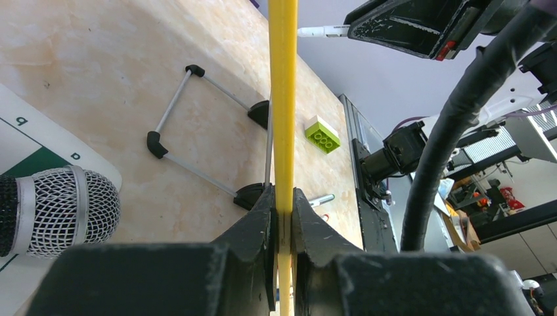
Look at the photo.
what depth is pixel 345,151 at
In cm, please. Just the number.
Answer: 63
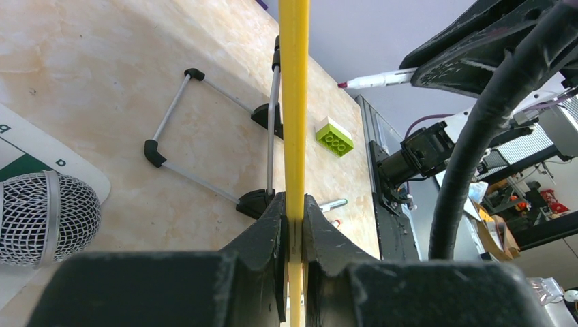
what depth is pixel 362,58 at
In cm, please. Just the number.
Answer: 78
